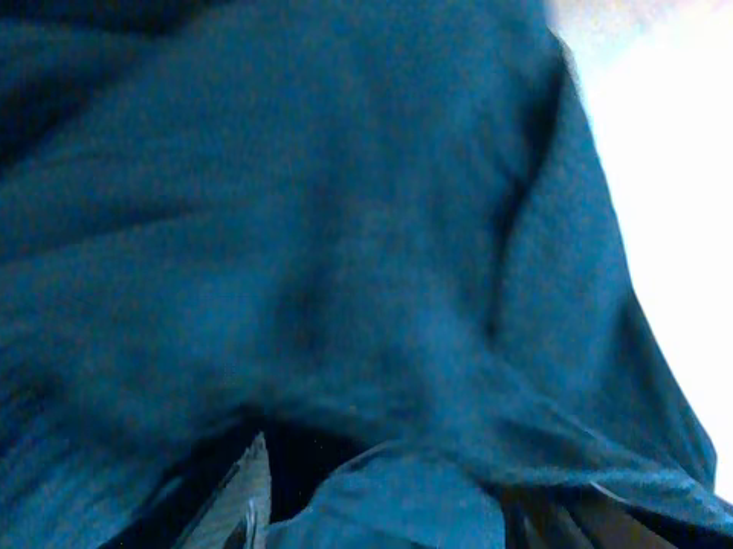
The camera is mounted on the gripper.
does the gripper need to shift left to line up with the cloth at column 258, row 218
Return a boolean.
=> True
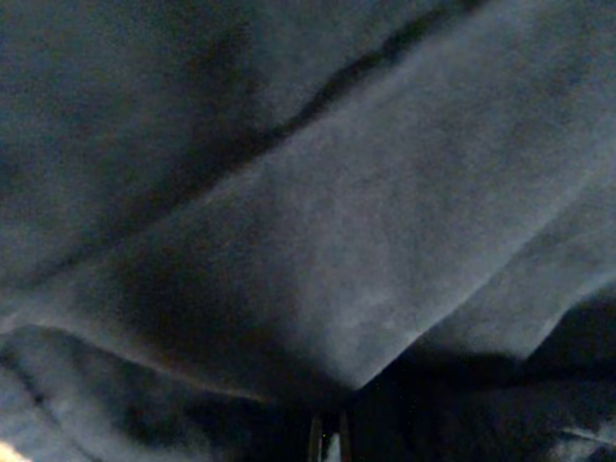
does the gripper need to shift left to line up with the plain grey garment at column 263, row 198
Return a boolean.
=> True
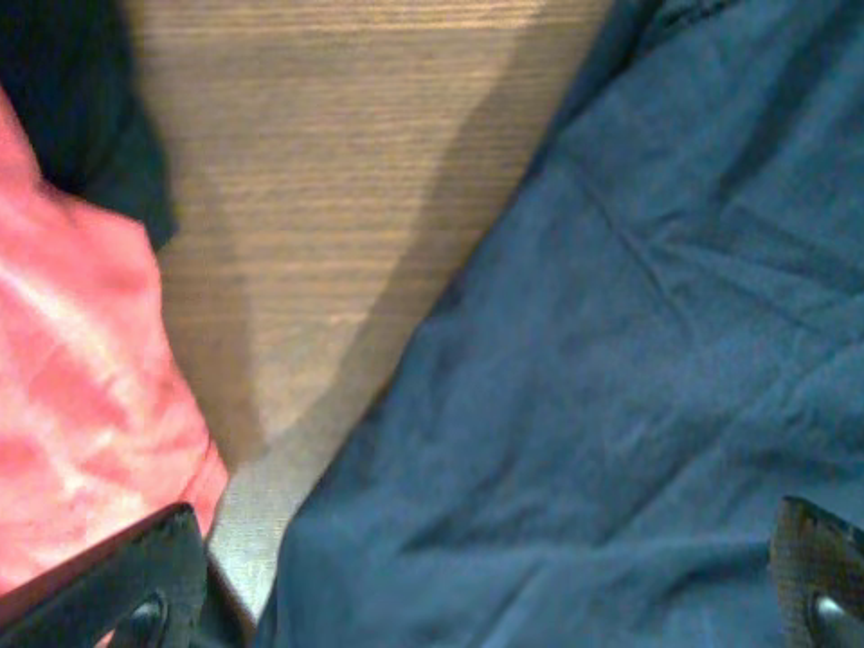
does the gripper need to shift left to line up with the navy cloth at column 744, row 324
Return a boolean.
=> False
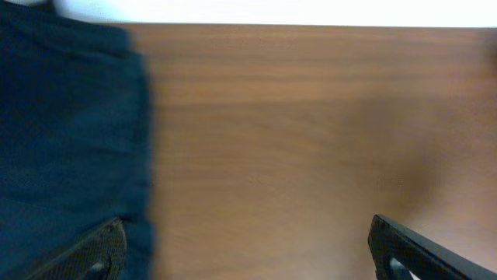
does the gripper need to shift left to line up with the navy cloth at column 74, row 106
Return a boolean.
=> True
